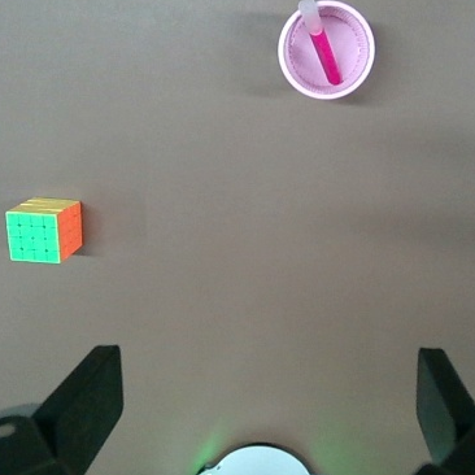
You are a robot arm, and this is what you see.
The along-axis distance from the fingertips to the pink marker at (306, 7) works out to 30.0 centimetres.
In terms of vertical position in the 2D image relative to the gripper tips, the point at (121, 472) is further down.
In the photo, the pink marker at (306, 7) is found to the right of the gripper.
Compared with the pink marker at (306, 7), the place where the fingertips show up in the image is lower.
